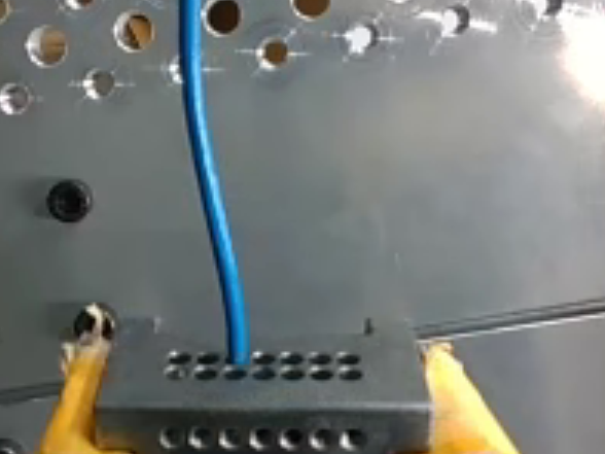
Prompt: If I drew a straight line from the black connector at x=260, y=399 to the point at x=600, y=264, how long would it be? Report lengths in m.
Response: 0.135 metres

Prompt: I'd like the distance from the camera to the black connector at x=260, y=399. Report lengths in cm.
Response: 10.8 centimetres

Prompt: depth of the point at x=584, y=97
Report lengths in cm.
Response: 21.3 centimetres

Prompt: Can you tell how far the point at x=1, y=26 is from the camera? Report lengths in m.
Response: 0.206 metres

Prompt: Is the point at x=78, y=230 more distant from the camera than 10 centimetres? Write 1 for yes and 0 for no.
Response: 1

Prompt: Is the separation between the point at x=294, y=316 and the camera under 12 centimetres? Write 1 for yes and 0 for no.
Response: 0

